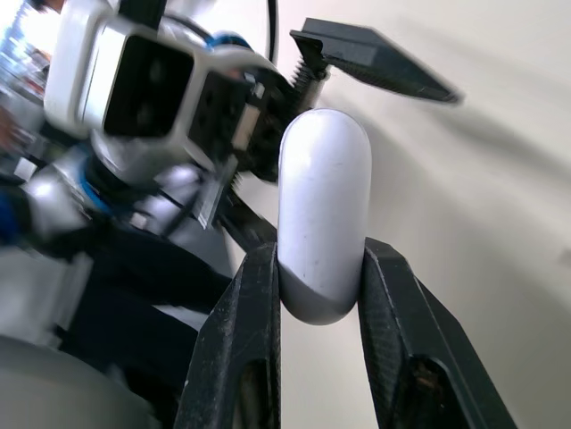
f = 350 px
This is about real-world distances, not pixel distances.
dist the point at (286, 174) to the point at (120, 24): 8 centimetres
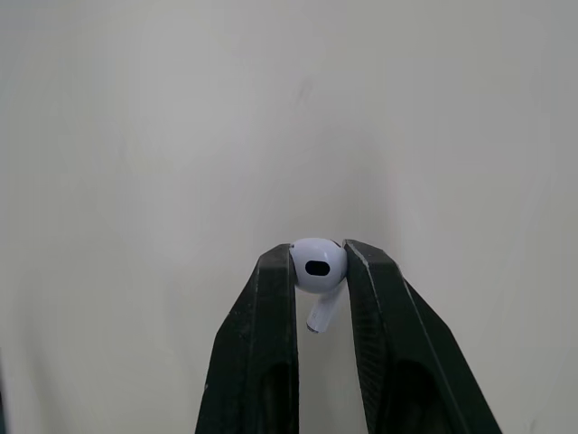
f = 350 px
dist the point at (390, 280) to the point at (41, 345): 14 centimetres
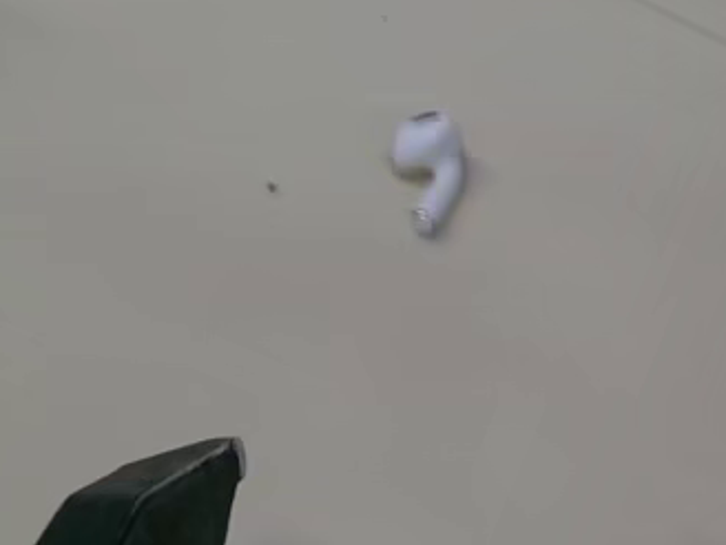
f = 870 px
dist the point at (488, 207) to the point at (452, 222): 1 centimetre
